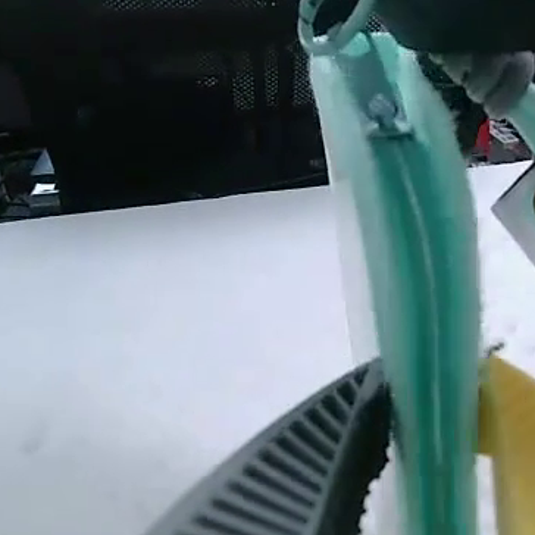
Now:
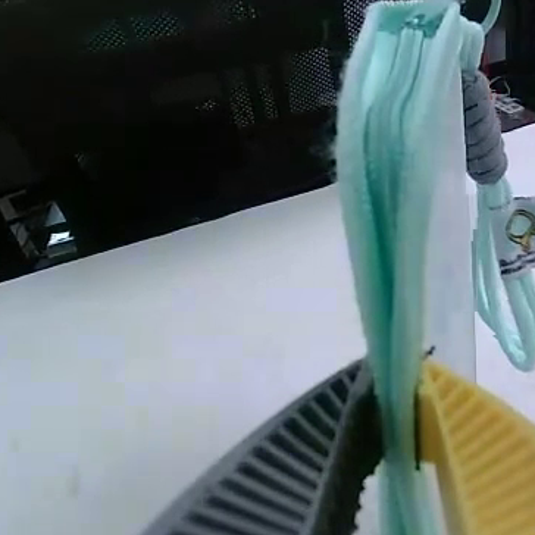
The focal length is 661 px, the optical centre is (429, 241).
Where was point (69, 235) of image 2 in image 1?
[55, 188]
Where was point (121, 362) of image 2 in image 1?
[87, 325]
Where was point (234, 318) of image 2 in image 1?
[209, 300]
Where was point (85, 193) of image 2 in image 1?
[75, 149]
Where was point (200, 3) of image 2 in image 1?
out of view
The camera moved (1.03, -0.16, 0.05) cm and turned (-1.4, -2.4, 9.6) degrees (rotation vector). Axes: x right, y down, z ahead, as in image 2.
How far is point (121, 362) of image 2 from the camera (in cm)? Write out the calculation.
In image 1: (87, 325)
Lens distortion: small
Corrected for the turn = (87, 325) rotated by (1.4, 2.4, -9.6) degrees = (139, 359)
Shift in x = 139 − 121 = 18 px
Pixels from centre = 139 − 429 = -290 px
Depth = (focal length × move right − pixels from centre × move ahead) / shift = (661 × 1.03 − (-290) × 0.05) / 18 = (680.83 − (-14.5)) / 18 = 695.33 / 18 = 38.6 cm
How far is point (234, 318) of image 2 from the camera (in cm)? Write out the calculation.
In image 1: (209, 300)
Lens distortion: small
Corrected for the turn = (209, 300) rotated by (1.4, 2.4, -9.6) degrees = (251, 316)
Shift in x = 251 − 234 = 17 px
Pixels from centre = 251 − 429 = -178 px
Depth = (focal length × move right − pixels from centre × move ahead) / shift = (661 × 1.03 − (-178) × 0.05) / 17 = (680.83 − (-8.9)) / 17 = 689.73 / 17 = 40.6 cm
